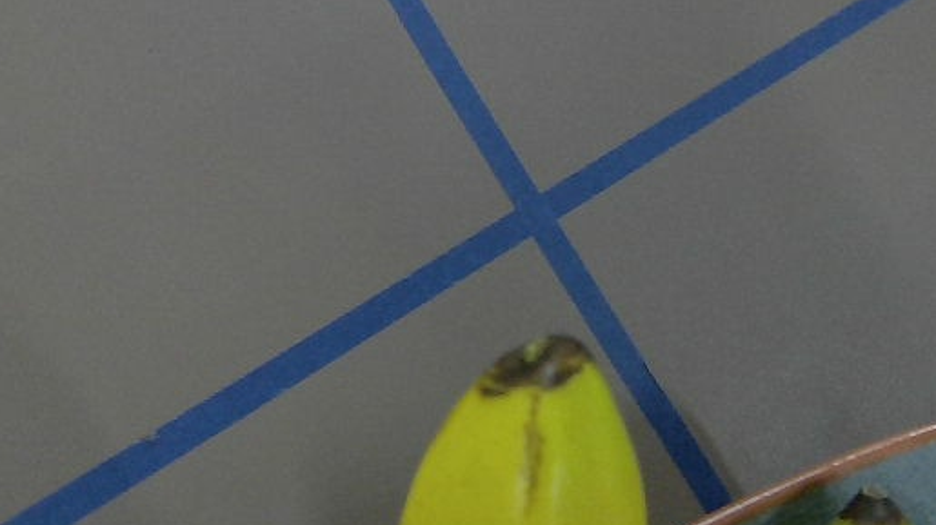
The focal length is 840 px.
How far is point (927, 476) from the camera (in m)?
0.22
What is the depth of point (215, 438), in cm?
24.5
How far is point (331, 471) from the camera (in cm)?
25.0
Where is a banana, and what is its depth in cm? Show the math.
Position in the image: (522, 522)
Edges: (413, 479), (640, 479)
Span in the image = 640 - 413 = 227 px
Real span ≈ 4.0 cm
Depth = focal length × real span / span in the image = 840 × 4.0 / 227 = 14.8 cm
